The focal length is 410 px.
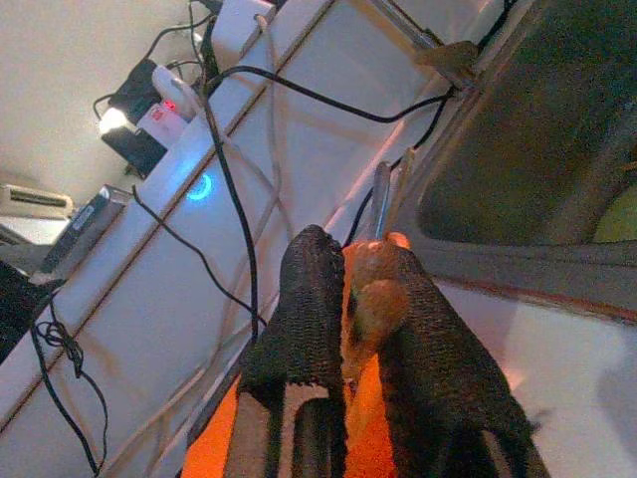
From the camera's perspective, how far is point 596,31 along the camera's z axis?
0.46 meters

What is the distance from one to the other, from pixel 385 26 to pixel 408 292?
0.53 metres

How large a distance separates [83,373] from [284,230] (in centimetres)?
25.5

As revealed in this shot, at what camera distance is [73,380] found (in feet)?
1.49

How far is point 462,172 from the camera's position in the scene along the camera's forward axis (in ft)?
1.43

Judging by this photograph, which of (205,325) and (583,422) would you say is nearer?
(583,422)

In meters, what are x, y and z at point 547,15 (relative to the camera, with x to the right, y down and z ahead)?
(0.261, -0.266, 0.459)

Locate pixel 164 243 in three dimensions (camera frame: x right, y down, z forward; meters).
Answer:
(-0.178, -0.003, 0.463)

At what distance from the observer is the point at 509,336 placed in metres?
0.19

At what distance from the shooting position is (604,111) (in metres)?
0.47

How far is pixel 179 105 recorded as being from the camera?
48.0 centimetres

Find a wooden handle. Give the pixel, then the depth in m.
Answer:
[374, 289], 0.072 m

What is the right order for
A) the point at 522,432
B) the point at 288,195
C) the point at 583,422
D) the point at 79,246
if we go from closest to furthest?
the point at 522,432, the point at 583,422, the point at 79,246, the point at 288,195

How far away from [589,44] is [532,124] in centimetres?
11.9

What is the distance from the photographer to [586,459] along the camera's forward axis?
0.13 meters

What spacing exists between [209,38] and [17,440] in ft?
1.63

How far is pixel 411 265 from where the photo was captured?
0.08 metres

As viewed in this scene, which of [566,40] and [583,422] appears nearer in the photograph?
[583,422]
